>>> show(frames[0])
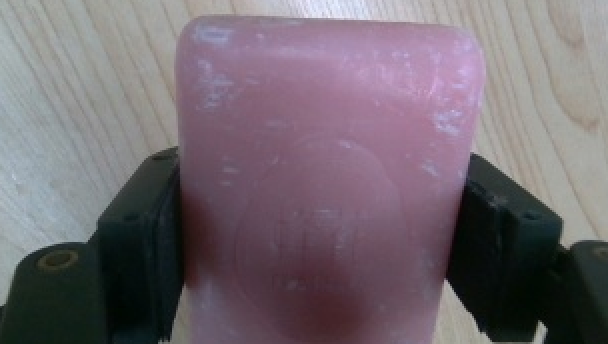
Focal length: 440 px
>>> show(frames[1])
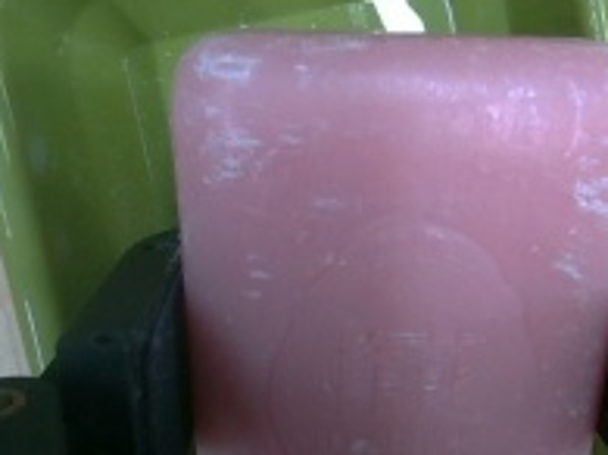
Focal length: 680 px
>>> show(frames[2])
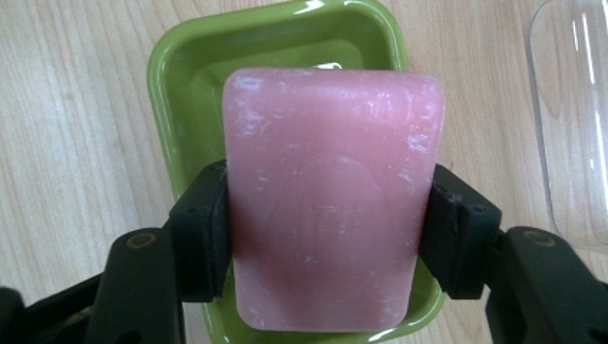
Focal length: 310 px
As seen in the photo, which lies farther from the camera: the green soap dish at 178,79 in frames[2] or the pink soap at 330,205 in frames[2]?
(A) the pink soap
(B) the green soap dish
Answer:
B
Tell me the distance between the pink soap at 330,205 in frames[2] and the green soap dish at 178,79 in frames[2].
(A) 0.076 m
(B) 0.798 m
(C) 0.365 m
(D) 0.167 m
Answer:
A
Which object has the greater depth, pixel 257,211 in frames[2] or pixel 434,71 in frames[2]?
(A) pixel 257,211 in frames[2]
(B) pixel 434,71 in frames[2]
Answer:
B
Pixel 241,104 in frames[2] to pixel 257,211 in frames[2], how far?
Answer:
0.025 m
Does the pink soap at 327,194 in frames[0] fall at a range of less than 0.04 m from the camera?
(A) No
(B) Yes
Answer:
A
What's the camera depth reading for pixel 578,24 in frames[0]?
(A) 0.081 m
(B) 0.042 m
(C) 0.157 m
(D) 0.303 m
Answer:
C
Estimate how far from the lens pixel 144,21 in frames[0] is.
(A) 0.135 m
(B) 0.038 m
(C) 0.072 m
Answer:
A
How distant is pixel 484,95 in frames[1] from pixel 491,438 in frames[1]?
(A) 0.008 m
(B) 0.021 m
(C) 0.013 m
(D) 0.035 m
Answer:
D
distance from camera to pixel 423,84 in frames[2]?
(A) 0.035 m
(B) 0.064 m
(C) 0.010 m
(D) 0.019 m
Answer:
B
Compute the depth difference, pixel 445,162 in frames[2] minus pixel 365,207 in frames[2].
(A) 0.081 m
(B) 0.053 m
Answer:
A
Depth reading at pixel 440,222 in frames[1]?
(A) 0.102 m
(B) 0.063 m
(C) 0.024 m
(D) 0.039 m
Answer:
B
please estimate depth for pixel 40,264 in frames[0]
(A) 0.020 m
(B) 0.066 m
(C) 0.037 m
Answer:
B
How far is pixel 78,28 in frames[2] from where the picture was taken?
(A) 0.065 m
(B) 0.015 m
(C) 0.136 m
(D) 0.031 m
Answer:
C
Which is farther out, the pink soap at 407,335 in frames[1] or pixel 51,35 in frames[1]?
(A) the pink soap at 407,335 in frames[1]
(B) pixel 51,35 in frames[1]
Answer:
B
